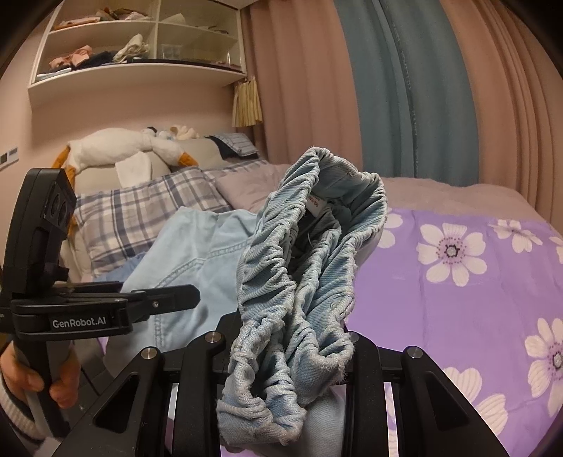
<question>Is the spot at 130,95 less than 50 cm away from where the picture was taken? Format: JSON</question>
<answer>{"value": false}</answer>
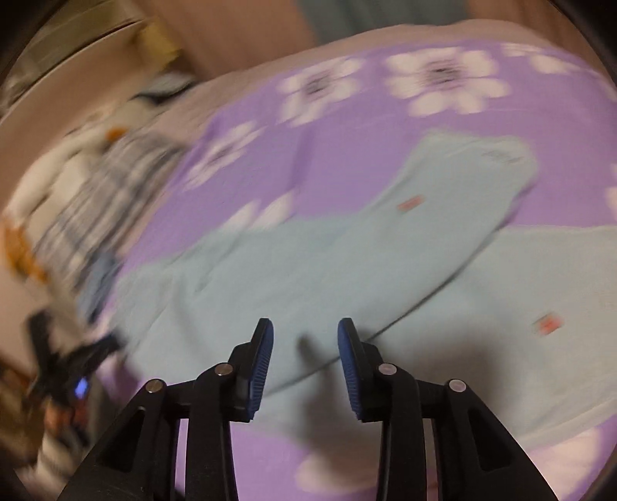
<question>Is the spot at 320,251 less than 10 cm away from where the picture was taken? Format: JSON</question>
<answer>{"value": false}</answer>
